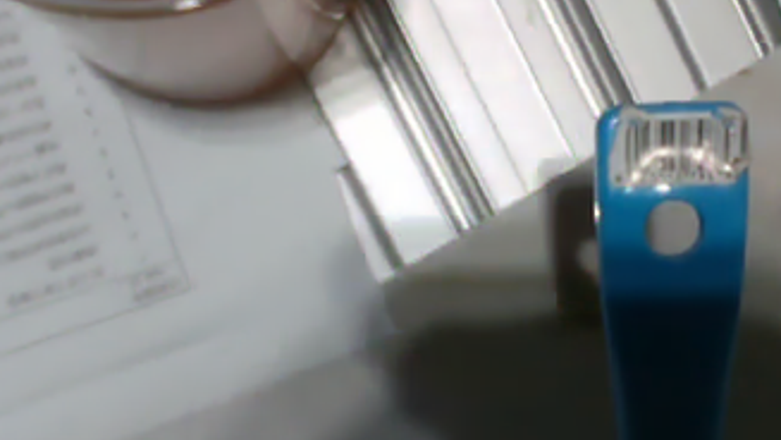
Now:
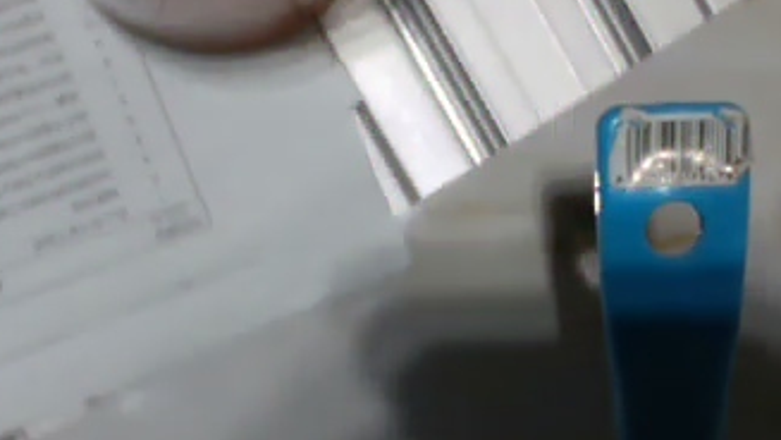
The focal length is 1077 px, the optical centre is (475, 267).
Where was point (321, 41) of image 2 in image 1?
[307, 99]
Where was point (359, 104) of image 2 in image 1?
[344, 166]
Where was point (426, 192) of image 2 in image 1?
[410, 259]
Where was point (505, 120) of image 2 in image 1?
[492, 187]
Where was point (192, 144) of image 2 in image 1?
[173, 201]
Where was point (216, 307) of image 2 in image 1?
[190, 366]
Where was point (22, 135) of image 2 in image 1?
[0, 185]
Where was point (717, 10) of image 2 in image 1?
[712, 84]
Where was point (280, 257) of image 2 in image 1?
[258, 318]
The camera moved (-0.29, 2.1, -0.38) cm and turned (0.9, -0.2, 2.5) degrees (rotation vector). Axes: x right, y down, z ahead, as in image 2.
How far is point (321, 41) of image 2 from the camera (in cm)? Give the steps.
Same point in image 1: (307, 99)
Lens distortion: small
With the camera's turn undone = (307, 99) rotated by (-0.9, 0.2, -2.5) degrees = (304, 124)
Parallax in y = 124 - 41 = 83 px
Pixels from centre = 124 - 267 = -143 px
Depth = (focal length * move down - pixels from centre * move ahead) / parallax = (1077 * 2.1 - (-143) * (-0.38)) / 83 = (2261.7 - 54.34) / 83 = 2207.36 / 83 = 26.6 cm
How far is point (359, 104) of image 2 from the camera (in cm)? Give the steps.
Same point in image 1: (344, 166)
Lens distortion: small
With the camera's turn undone = (344, 166) rotated by (-0.9, 0.2, -2.5) degrees = (344, 189)
Parallax in y = 189 - 104 = 85 px
Pixels from centre = 189 - 267 = -78 px
Depth = (focal length * move down - pixels from centre * move ahead) / parallax = (1077 * 2.1 - (-78) * (-0.38)) / 85 = (2261.7 - 29.64) / 85 = 2232.06 / 85 = 26.3 cm
